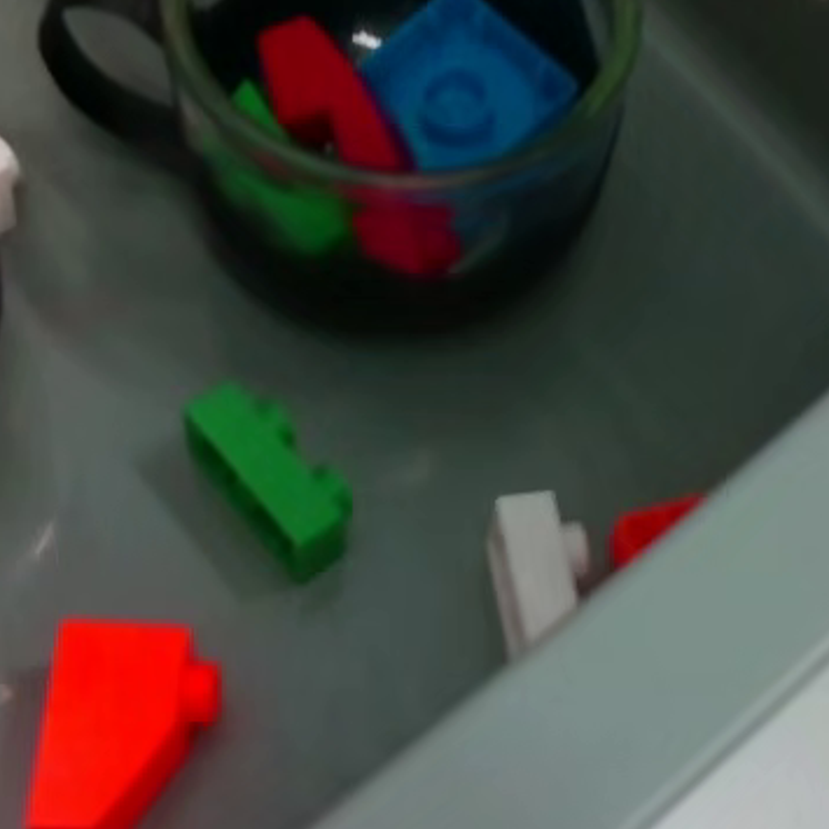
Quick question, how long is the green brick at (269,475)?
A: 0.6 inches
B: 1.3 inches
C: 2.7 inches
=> B
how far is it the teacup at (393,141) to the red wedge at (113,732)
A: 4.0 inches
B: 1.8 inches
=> A
